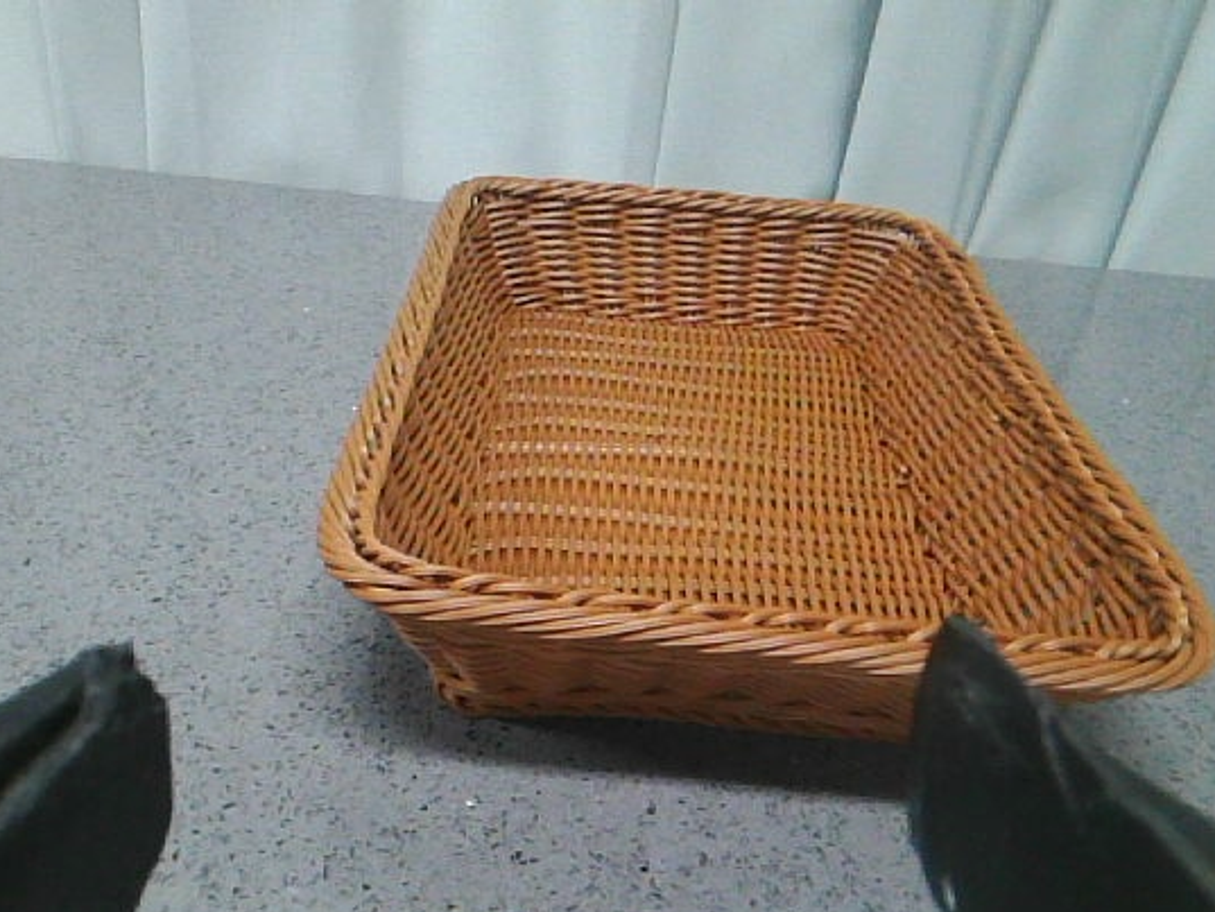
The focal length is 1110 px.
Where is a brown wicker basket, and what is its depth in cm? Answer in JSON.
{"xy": [688, 451], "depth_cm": 45.2}
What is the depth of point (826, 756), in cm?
33.0
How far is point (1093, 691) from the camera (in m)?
0.276
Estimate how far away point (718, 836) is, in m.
0.301
